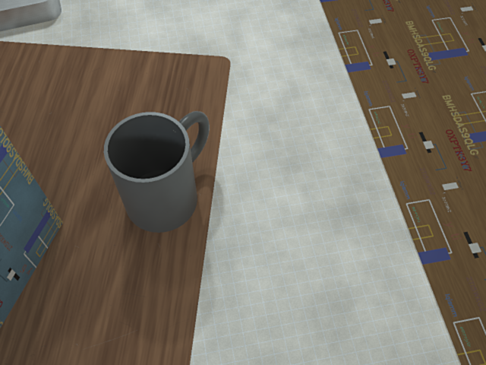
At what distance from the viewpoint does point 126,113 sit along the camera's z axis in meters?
0.549

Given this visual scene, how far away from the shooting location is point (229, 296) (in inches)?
17.70

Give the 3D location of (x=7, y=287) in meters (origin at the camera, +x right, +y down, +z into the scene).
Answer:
(-0.191, 0.085, 0.427)

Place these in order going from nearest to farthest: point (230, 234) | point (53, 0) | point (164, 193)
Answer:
1. point (164, 193)
2. point (230, 234)
3. point (53, 0)

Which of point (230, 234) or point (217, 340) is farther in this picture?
point (230, 234)

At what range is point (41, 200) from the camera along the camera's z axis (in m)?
0.436

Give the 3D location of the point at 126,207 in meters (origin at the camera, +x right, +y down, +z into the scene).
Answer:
(-0.103, 0.022, 0.463)

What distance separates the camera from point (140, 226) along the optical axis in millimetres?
478

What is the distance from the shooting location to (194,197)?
0.476m

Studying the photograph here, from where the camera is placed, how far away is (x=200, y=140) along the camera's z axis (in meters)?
0.489

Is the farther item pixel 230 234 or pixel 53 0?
pixel 53 0

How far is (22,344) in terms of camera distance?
0.428m

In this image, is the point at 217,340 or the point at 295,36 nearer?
the point at 217,340

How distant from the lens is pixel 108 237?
477 millimetres

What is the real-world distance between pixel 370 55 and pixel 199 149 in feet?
4.780

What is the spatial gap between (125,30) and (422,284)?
16.71 inches

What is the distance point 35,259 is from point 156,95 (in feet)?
0.692

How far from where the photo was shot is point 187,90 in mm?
566

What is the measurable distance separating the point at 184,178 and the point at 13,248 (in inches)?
5.74

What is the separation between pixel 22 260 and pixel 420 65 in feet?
5.335

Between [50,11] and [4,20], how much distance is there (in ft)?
0.170

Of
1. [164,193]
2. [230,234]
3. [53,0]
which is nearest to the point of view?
[164,193]

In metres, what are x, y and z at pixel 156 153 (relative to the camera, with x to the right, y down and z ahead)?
(-0.080, -0.027, 0.484)
